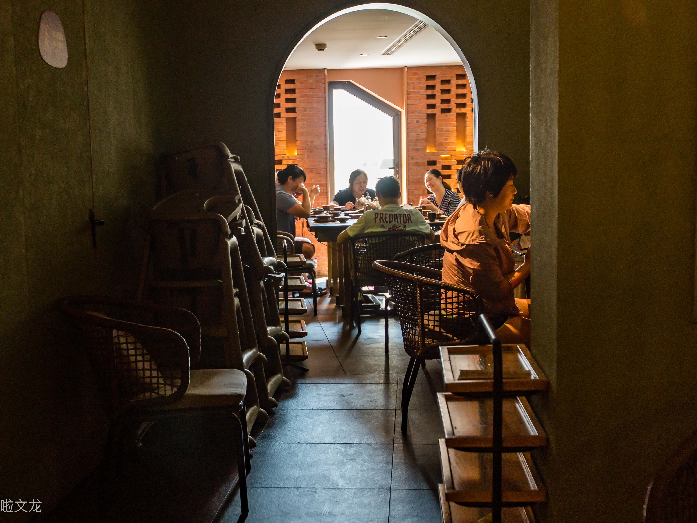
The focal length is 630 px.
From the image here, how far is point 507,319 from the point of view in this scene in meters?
2.63

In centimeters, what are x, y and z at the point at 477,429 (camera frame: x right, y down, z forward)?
(37, 48, 179)

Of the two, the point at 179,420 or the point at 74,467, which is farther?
the point at 179,420

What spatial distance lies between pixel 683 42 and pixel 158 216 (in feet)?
7.28

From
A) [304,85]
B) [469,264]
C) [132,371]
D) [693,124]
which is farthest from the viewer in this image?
[304,85]

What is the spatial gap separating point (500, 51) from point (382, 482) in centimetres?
298

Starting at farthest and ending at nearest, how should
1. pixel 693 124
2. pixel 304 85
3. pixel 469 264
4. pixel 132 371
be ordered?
1. pixel 304 85
2. pixel 469 264
3. pixel 132 371
4. pixel 693 124

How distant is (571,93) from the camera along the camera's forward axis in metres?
1.61

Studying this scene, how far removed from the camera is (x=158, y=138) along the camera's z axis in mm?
3853

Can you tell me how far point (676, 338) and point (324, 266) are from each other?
32.3 ft

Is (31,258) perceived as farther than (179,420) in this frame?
No

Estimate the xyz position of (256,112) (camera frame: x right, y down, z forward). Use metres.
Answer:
(-0.62, -1.00, 4.21)

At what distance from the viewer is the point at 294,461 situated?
110 inches

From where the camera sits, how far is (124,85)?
3267 millimetres

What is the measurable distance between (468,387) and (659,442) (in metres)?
0.52

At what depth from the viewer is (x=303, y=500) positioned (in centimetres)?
243

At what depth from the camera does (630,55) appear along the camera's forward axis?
5.23ft

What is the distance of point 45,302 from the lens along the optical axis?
2361mm

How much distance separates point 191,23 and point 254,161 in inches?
38.8

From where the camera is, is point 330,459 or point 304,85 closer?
point 330,459

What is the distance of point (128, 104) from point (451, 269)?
6.31 feet

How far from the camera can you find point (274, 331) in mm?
3597

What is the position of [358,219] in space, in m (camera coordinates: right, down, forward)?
(0.09, -0.37, 5.50)
